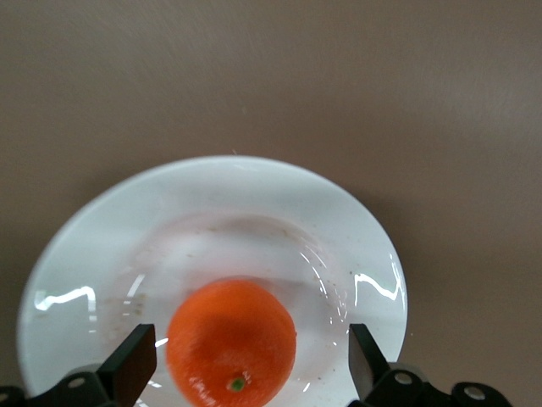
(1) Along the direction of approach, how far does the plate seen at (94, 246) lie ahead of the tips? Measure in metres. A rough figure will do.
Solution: The forward distance from the fingertips along the gripper's pointing direction to the plate seen at (94, 246) is 0.02 m.
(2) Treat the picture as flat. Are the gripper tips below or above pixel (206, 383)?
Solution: In the picture, the gripper tips are above pixel (206, 383).
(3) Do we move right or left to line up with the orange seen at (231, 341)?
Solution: To center on the orange seen at (231, 341), the arm must translate left.
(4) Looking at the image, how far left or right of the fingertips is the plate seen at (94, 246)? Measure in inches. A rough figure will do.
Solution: The sideways correction needed to align the end effector with the plate seen at (94, 246) is 4 in to the left.
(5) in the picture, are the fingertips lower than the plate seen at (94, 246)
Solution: Yes.
